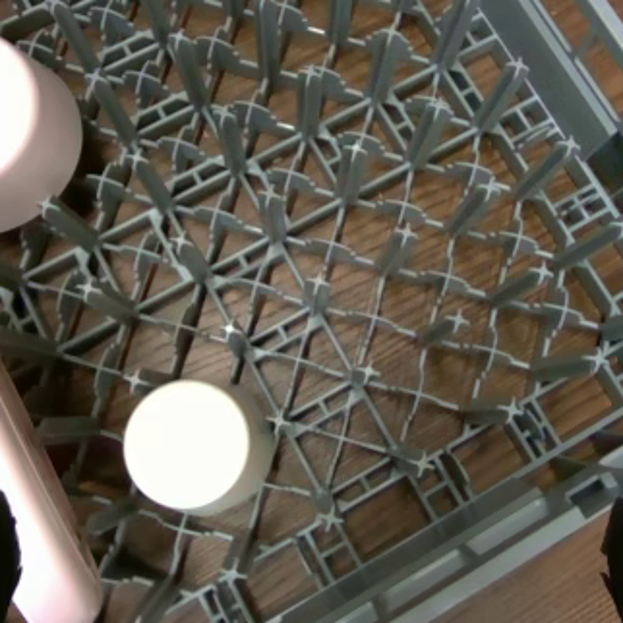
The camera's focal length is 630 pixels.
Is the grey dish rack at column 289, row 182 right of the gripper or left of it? Left
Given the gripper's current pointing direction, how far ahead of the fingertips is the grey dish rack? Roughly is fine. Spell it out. Thirty-three centimetres
